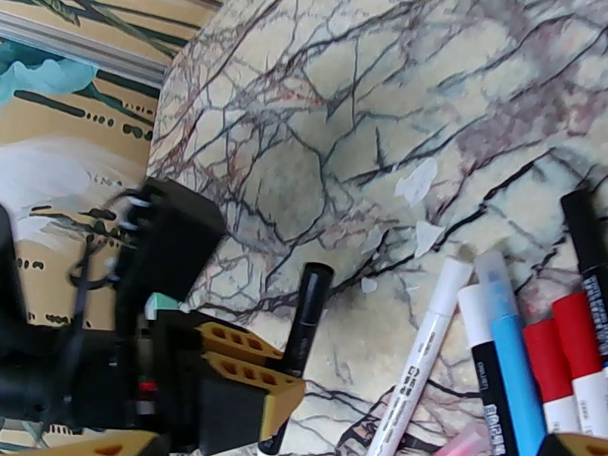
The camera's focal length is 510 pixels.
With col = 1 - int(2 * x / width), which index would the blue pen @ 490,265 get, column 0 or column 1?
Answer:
column 0
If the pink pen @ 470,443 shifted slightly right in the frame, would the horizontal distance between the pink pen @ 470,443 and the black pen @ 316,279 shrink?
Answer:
no
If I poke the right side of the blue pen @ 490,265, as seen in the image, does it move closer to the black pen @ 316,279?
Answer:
yes
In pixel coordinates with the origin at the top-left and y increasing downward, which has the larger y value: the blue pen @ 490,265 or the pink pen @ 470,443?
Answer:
the pink pen
